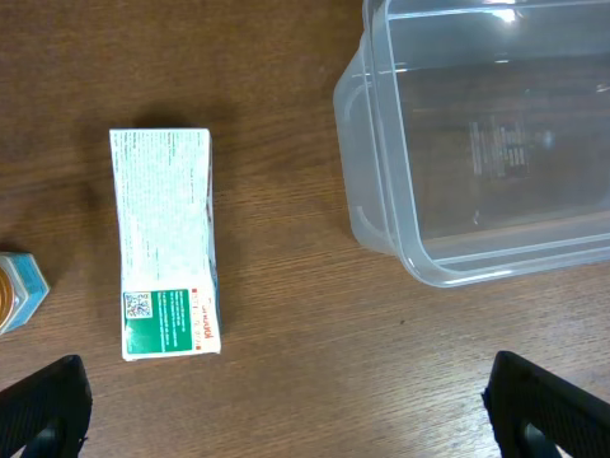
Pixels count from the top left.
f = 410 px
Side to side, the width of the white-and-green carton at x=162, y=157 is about 4.6 cm.
